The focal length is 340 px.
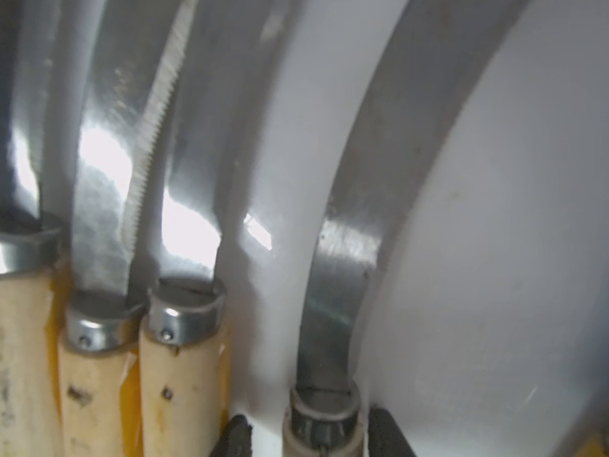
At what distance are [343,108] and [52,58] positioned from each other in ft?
0.182

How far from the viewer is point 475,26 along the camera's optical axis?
0.060 meters

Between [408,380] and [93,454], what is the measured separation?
0.082m

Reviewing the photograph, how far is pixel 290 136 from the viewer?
2.71 inches

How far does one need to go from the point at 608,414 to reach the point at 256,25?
0.117 meters

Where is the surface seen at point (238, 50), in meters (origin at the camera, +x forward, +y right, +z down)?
(0.060, -0.012, -0.029)

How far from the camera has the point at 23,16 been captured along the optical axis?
5.6cm

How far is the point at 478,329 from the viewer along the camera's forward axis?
0.272ft

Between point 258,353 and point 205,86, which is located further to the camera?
point 258,353

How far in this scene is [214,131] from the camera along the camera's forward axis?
0.064 m

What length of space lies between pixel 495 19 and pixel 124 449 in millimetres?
118

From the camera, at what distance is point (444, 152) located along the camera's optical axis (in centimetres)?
7.0

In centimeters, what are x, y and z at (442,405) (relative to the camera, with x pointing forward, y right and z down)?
(9.2, 3.5, 4.3)

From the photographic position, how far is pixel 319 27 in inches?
2.42

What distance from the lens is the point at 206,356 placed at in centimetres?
7.5

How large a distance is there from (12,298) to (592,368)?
5.28 inches

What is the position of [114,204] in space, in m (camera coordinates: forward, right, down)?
(0.073, -0.043, -0.005)

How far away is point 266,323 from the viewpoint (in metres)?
0.089

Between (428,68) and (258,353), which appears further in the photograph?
(258,353)

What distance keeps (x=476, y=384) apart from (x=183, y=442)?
7.3 cm

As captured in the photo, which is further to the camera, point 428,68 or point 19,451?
point 19,451
